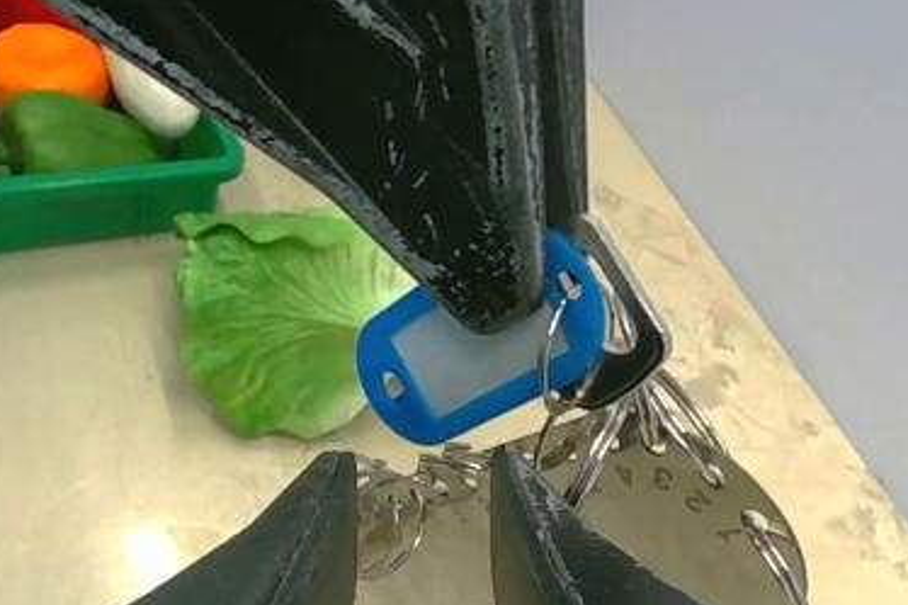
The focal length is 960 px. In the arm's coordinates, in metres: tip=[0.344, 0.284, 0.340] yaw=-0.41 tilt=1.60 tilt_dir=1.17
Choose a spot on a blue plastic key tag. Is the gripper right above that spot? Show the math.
Blue plastic key tag: pixel (440, 377)
Spot straight below the gripper: (420, 469)
Offset right in the picture ≈ -0.002 m
Offset up in the picture ≈ 0.005 m
Picture right, in the arm's axes = (cos(yaw), sin(yaw)) = (cos(-0.41), sin(-0.41)) = (0.917, -0.399)
Picture up, in the arm's axes = (-sin(yaw), cos(yaw)) = (0.399, 0.917)
Move = offset right * picture right + offset up * picture up = -0.002 * (0.917, -0.399) + 0.005 * (0.399, 0.917) = (0.000, 0.005) m
Goal = tip + move = (0.344, 0.284) + (0.000, 0.005) = (0.344, 0.289) m
Distance to move = sqrt(0.000^2 + 0.005^2) = 0.005 m
Lined up (within 0.02 m)? 0.005 < 0.02, so yes
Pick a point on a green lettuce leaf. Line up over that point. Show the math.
Green lettuce leaf: pixel (277, 290)
Spot straight below the gripper: (420, 469)
Offset right in the picture ≈ -0.020 m
Offset up in the picture ≈ 0.265 m
Picture right, in the arm's axes = (cos(yaw), sin(yaw)) = (cos(-0.41), sin(-0.41)) = (0.917, -0.399)
Picture up, in the arm's axes = (-sin(yaw), cos(yaw)) = (0.399, 0.917)
Move = offset right * picture right + offset up * picture up = -0.020 * (0.917, -0.399) + 0.265 * (0.399, 0.917) = (0.087, 0.251) m
Goal = tip + move = (0.344, 0.284) + (0.087, 0.251) = (0.431, 0.535) m
Distance to move = sqrt(0.087^2 + 0.251^2) = 0.266 m
Lined up before moving (within 0.02 m)? 0.266 >= 0.02, so no
